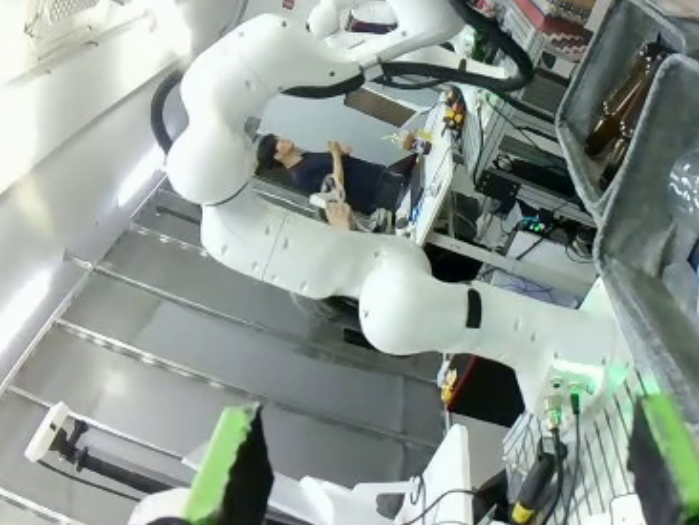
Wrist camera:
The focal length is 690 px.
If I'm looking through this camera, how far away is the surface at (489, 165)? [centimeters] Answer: 247.9 centimeters.
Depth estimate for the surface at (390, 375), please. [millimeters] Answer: 4177 millimeters.
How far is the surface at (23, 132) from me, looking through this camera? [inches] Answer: 115.9 inches.
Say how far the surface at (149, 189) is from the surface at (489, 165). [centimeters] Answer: 309.0 centimeters.
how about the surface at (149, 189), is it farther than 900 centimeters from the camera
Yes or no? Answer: No.
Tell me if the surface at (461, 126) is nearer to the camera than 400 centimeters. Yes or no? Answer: Yes.
